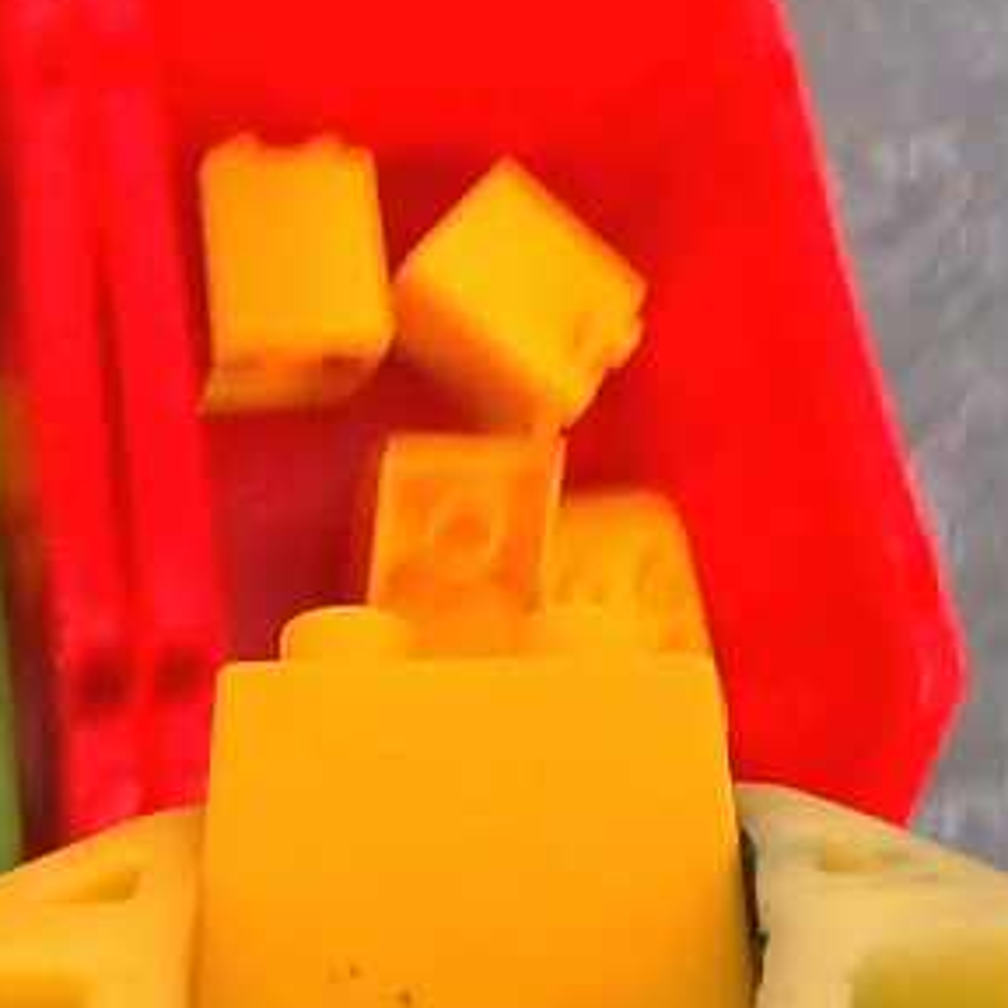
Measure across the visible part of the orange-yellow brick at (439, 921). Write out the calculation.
True size ≈ 3.0 cm
Edges: (202, 927), (741, 915)
Apparent size = √((741 - 202)² + (927 - 915)²) = 539 px
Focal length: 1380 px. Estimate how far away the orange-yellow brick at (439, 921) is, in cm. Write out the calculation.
Distance from the camera = focal length × true size / apparent size = 1380 × 3.0 / 539 = 7.7 cm
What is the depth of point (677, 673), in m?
0.085
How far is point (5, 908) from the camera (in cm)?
7.7
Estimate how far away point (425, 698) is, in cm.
8.4
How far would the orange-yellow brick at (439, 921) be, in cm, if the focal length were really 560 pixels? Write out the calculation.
Distance from the camera = focal length × true size / apparent size = 560 × 3.0 / 539 = 3.1 cm
